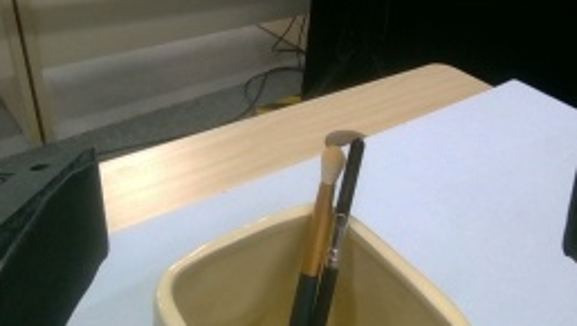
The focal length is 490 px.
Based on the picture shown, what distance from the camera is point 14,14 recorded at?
117.4cm

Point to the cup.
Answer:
[196, 311]

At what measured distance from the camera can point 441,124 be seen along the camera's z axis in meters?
0.470

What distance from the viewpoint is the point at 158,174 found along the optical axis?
0.399m

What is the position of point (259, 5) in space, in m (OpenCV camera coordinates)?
(-0.102, -0.550, 1.669)

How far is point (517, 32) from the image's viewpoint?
109.3cm

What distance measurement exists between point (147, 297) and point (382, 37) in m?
1.332

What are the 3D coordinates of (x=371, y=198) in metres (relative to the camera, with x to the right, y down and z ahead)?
(0.063, 0.027, 0.369)

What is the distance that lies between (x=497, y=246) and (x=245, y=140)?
0.743 feet

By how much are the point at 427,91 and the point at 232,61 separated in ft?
4.795

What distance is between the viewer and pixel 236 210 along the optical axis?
343mm

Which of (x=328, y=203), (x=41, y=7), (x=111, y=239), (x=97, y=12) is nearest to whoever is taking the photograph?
(x=328, y=203)

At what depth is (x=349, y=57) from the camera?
1.497 m

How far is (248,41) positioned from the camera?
6.681 feet

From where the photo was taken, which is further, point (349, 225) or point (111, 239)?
point (111, 239)

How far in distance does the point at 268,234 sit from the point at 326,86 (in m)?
1.367

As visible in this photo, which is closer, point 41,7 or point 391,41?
point 41,7

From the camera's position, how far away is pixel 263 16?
1714 millimetres
